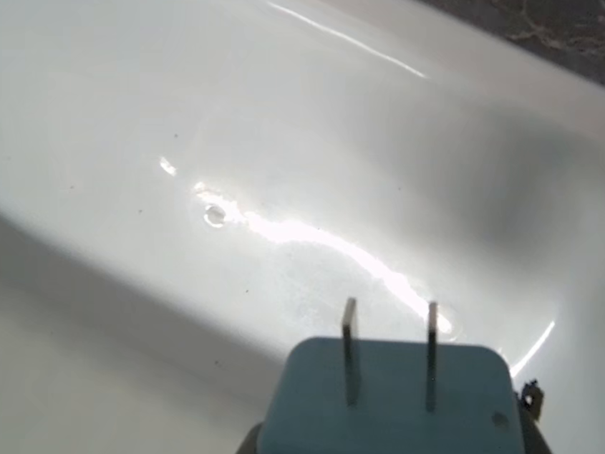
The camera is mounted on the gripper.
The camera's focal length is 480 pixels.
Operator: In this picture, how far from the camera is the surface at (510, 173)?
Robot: Depth: 12 cm.
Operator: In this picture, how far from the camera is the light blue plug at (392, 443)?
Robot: Depth: 8 cm.
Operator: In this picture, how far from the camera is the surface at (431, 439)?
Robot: Depth: 8 cm.
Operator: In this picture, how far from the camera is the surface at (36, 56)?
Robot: Depth: 16 cm.
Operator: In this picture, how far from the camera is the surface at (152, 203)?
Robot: Depth: 17 cm.
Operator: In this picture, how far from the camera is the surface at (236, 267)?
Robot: Depth: 17 cm.
